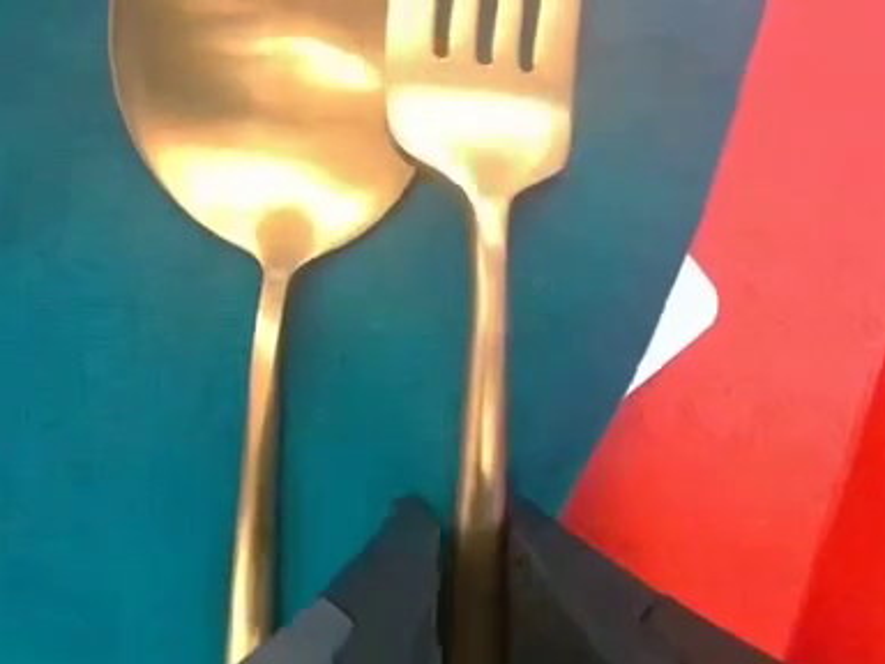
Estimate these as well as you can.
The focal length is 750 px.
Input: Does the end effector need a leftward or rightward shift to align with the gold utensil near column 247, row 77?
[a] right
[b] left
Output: b
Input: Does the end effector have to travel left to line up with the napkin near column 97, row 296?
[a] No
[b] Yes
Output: b
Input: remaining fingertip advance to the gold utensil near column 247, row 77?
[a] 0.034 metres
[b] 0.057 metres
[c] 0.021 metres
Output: a
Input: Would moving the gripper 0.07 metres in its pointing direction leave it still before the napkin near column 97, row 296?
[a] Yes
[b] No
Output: b
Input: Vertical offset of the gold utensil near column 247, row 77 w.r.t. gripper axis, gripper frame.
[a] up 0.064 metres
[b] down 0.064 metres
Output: a
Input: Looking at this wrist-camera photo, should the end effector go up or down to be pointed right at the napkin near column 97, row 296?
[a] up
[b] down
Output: a
